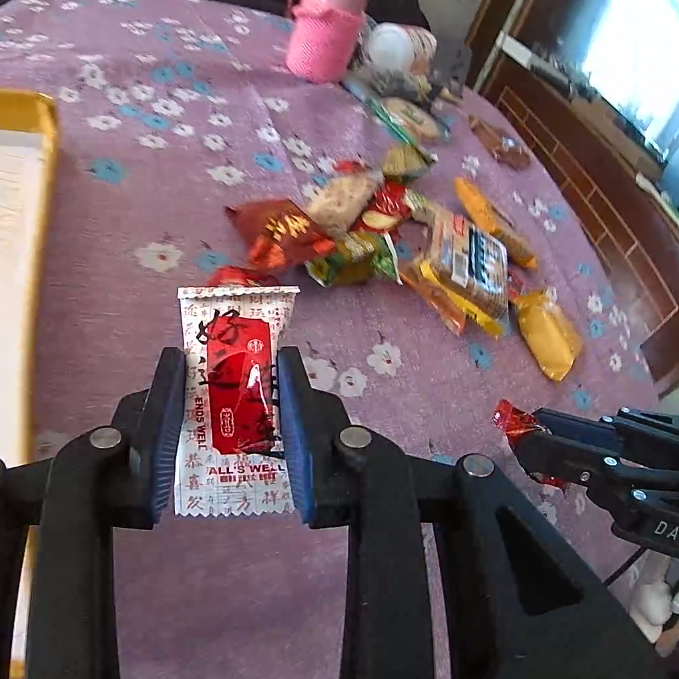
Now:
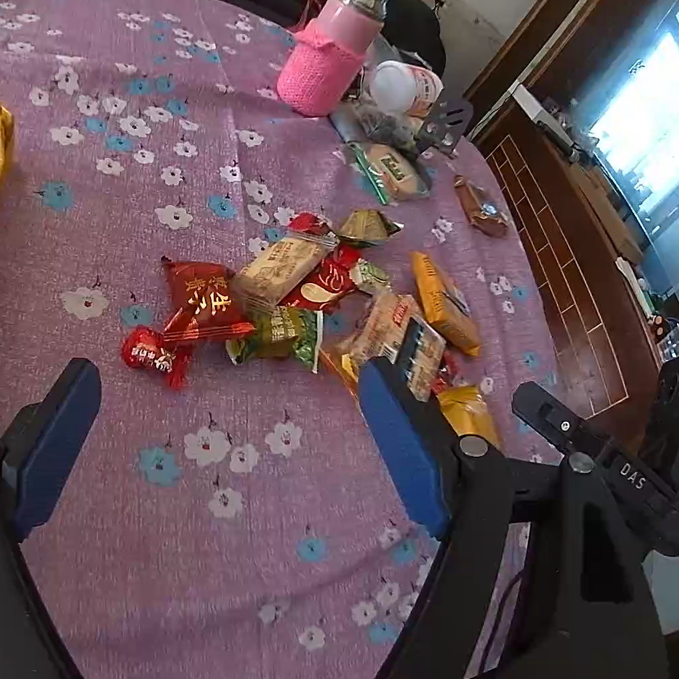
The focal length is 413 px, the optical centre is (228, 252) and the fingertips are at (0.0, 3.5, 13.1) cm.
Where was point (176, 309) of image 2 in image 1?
[256, 240]
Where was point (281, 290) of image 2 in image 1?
[347, 216]
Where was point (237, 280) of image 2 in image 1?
[305, 212]
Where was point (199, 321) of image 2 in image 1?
[281, 245]
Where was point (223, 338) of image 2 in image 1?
[306, 261]
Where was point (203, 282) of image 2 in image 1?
[275, 210]
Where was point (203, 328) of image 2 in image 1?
[288, 251]
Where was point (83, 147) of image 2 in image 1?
[122, 129]
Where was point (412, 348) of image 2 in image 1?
[480, 255]
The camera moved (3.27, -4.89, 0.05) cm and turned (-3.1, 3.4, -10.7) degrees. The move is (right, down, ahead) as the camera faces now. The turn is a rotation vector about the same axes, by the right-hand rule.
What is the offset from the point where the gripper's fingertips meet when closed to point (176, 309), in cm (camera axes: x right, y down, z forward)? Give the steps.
Same point in image 1: (256, 240)
Lens distortion: small
Without the rotation = (256, 240) rotated by (3.1, -3.4, 10.7) degrees = (235, 221)
Shift in y = 221 − 309 = -88 px
Pixels from centre = 221 − 252 = -31 px
Depth = (focal length × move down − pixels from centre × move ahead) ÷ shift = (413 × (-4.89) − (-31) × 0.05) ÷ (-88) = (-2019.57 − (-1.55)) ÷ (-88) = -2018.02 ÷ (-88) = 22.9 cm
Right of the camera = (x − centre x) × depth ÷ focal length = (176 − 228) × 22.9 ÷ 413 = -2.9 cm
Down from the camera = (y − centre y) × depth ÷ focal length = (309 − 252) × 22.9 ÷ 413 = 3.2 cm
From the fingertips = (right, down, depth) − fingertips = (-2.9, 3.2, 22.9) − (0.0, 3.5, 13.1) = (-2.9, -0.3, 9.8) cm
Is that point where the fingertips would close? no
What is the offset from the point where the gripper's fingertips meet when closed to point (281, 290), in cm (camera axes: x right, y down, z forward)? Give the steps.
Same point in image 1: (347, 216)
Lens distortion: small
Without the rotation = (347, 216) rotated by (3.1, -3.4, 10.7) degrees = (328, 214)
Shift in y = 214 − 290 = -76 px
Pixels from centre = 214 − 252 = -38 px
Depth = (focal length × move down − pixels from centre × move ahead) ÷ shift = (413 × (-4.89) − (-38) × 0.05) ÷ (-76) = (-2019.57 − (-1.9)) ÷ (-76) = -2017.67 ÷ (-76) = 26.5 cm
Right of the camera = (x − centre x) × depth ÷ focal length = (281 − 228) × 26.5 ÷ 413 = 3.4 cm
Down from the camera = (y − centre y) × depth ÷ focal length = (290 − 252) × 26.5 ÷ 413 = 2.4 cm
From the fingertips = (right, down, depth) − fingertips = (3.4, 2.4, 26.5) − (0.0, 3.5, 13.1) = (3.4, -1.1, 13.4) cm
Is that point where the fingertips would close? no
